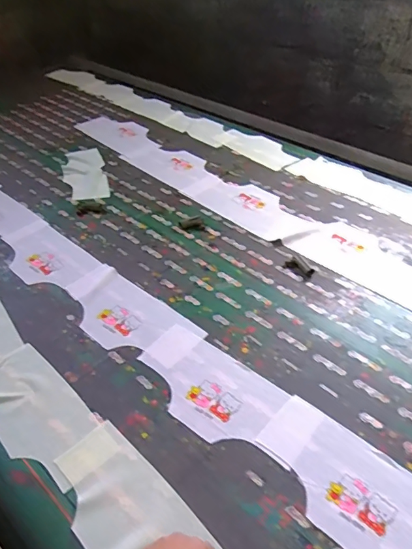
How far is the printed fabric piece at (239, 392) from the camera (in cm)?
75.1
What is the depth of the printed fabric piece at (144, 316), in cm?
89.3
